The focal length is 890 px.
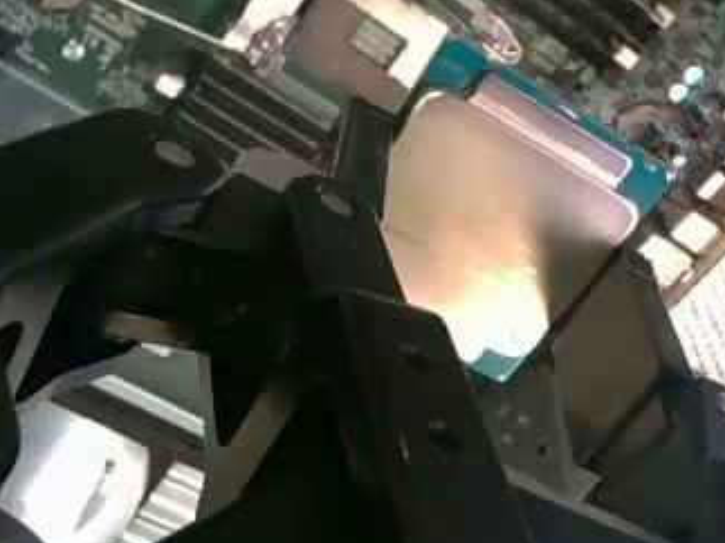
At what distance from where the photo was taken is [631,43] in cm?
33.8

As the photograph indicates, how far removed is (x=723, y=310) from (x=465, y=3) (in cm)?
15.8

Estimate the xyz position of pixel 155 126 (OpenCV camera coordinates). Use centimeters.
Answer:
(-2.5, -1.8, 11.1)

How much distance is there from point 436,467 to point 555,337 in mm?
85

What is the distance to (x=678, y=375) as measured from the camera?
0.393ft

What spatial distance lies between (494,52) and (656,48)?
0.06 meters

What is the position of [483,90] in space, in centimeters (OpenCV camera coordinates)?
(1.8, -2.7, 13.1)

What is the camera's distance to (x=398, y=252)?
0.484 feet

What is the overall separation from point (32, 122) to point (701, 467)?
1.128ft

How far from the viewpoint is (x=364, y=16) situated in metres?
0.35

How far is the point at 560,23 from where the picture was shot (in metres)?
0.34

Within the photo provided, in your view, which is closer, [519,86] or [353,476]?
[353,476]

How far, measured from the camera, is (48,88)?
0.38 m

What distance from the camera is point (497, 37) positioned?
13.88 inches

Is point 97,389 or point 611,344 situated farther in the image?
point 97,389

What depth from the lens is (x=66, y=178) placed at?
9.6cm

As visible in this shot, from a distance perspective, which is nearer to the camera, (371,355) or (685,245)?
(371,355)

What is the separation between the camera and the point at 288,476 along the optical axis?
0.08m

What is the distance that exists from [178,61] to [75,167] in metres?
0.29

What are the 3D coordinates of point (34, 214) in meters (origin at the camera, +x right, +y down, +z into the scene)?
(-0.031, -0.006, 0.089)

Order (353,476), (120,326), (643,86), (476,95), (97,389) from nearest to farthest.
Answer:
(353,476), (120,326), (476,95), (97,389), (643,86)

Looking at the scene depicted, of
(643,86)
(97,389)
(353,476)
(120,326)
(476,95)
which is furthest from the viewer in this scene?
(643,86)
